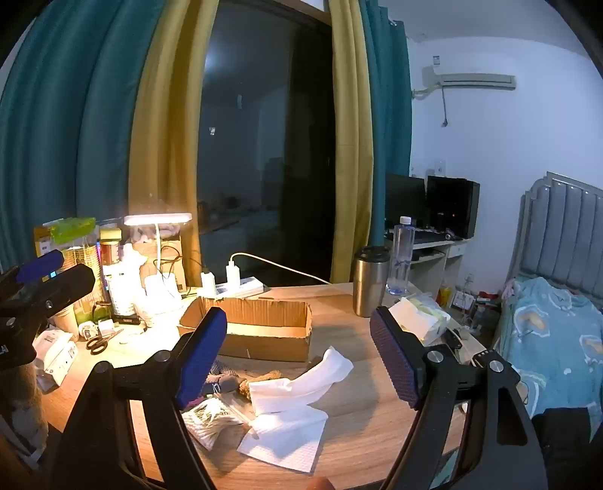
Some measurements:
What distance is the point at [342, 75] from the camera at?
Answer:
91.5 cm
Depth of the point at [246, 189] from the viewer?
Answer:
105.8 cm
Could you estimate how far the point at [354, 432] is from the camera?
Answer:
24.7 cm
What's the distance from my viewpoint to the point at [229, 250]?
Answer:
106.3 cm
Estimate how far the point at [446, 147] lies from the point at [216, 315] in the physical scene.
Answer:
230.1 cm
